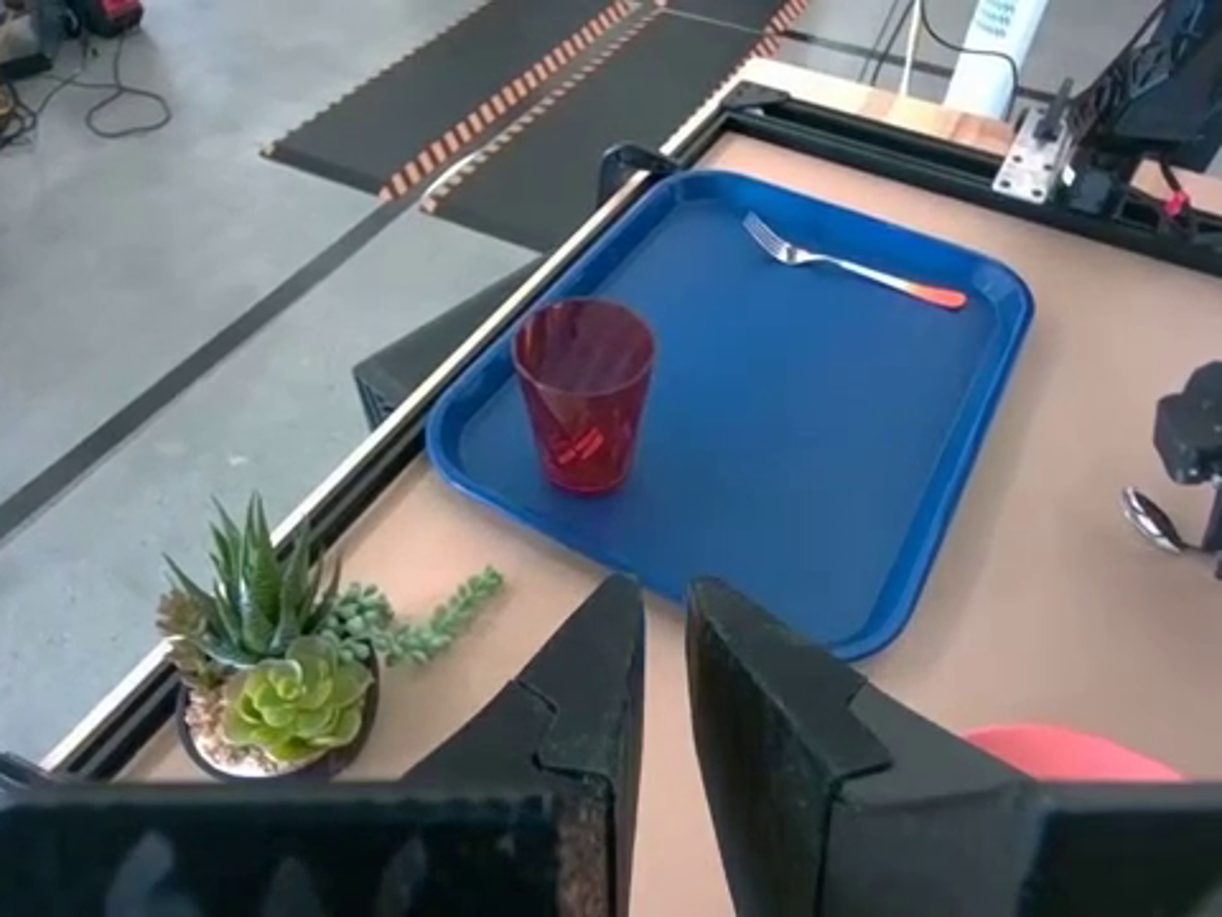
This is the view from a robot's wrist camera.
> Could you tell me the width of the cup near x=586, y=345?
My estimate is 7.5 centimetres.
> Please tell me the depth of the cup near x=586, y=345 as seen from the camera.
Depth: 56.1 centimetres.
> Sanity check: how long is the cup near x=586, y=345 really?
Roughly 13.3 centimetres.
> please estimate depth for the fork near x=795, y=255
Depth: 78.3 centimetres.
